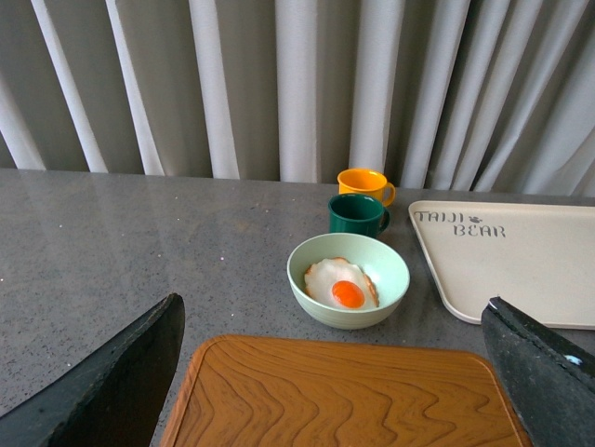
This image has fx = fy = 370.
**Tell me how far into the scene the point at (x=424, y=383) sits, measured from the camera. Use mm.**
Roughly 329 mm.

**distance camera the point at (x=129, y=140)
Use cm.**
Around 71.8 cm.

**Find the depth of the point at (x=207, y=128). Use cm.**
Approximately 65.8 cm.

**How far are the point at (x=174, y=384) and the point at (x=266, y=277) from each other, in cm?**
About 17.0 cm.

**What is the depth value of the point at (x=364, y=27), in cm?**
Close to 54.2 cm.

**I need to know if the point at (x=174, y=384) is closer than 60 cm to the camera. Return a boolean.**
True

